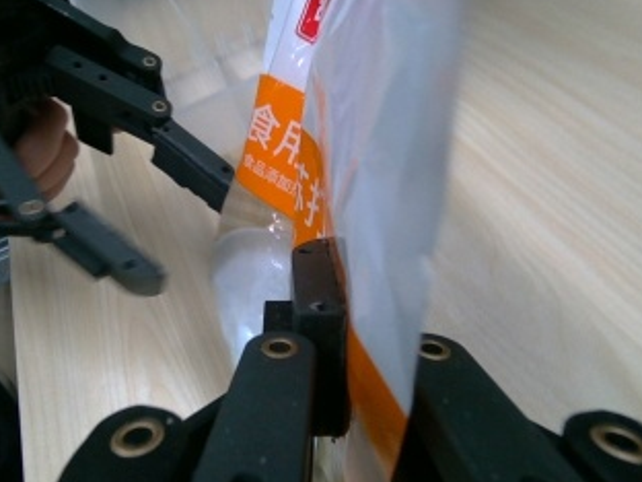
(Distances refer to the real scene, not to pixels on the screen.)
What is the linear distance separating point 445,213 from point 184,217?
0.517 ft

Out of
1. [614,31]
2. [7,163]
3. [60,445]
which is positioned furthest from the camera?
[614,31]

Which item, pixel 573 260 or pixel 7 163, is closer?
pixel 7 163

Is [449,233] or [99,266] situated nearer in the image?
[99,266]

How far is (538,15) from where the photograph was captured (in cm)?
35.3

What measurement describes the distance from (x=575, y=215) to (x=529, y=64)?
13.4 centimetres

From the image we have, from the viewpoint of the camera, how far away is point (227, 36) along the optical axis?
37.9 centimetres

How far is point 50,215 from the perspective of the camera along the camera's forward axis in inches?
5.42

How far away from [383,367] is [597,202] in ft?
0.731

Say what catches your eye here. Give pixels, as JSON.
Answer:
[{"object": "bag", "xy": [383, 126]}]

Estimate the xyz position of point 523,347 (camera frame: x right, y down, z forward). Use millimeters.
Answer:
(88, 46, 202)

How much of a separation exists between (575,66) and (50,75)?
31.3cm

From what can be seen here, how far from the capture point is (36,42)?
0.531 ft

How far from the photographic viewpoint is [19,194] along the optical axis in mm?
135

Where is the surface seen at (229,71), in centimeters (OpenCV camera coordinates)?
(-7.8, -14.3, 37.1)

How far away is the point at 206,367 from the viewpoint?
21.6 cm

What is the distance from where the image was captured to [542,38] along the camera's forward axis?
0.336 metres

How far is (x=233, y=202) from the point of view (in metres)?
0.165
